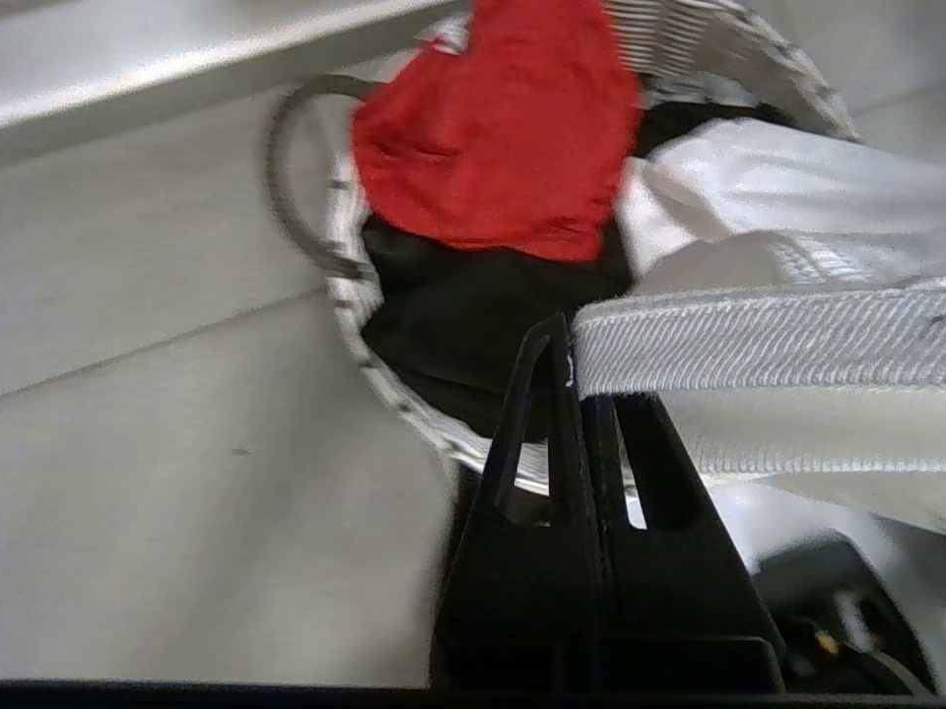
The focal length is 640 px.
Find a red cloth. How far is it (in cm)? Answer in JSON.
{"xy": [496, 129], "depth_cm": 40.7}
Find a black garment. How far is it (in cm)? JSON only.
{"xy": [469, 298], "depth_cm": 43.6}
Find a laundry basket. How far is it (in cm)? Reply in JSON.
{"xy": [693, 40], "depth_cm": 49.1}
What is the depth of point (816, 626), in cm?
54.1
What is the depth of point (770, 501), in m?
0.536
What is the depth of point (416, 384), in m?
0.440
